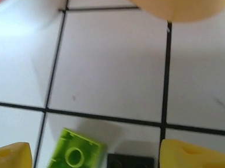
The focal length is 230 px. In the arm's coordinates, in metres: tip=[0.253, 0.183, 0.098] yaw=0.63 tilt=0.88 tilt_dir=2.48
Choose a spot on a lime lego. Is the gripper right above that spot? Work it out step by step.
Lime lego: at (75, 157)
Going straight down, the gripper lands at: (127, 154)
Gap right in the image: about -0.038 m
Gap up in the image: about -0.001 m
Image right, in the arm's axes = (cos(yaw), sin(yaw)) = (cos(0.63), sin(0.63)) = (0.808, 0.589)
Image up, in the arm's axes = (-sin(yaw), cos(yaw)) = (-0.589, 0.808)
Move = gap right * image right + gap up * image up = -0.038 * (0.808, 0.589) + (-0.001) * (-0.589, 0.808) = (-0.030, -0.023) m
New position = tip + move = (0.253, 0.183) + (-0.030, -0.023) = (0.223, 0.160) m
Length of the move = sqrt((-0.030)^2 + (-0.023)^2) = 0.038 m
Lined up (within 0.02 m)? 0.038 >= 0.02, so no
